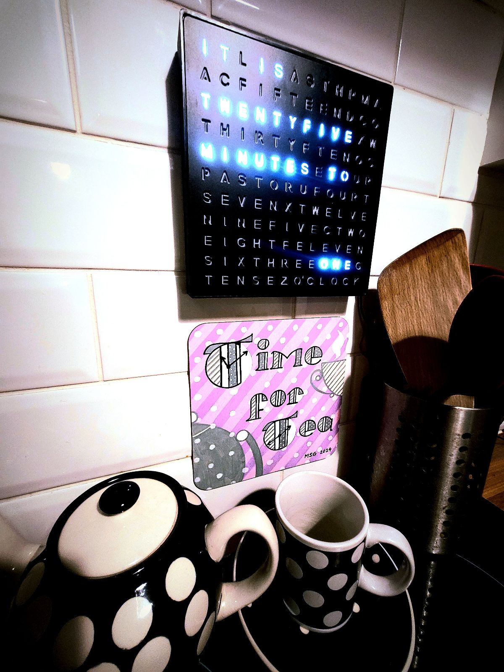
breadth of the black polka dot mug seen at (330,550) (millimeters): 89
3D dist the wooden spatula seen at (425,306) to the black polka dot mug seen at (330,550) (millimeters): 212
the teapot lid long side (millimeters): 79
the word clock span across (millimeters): 188
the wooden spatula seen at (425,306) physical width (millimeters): 67
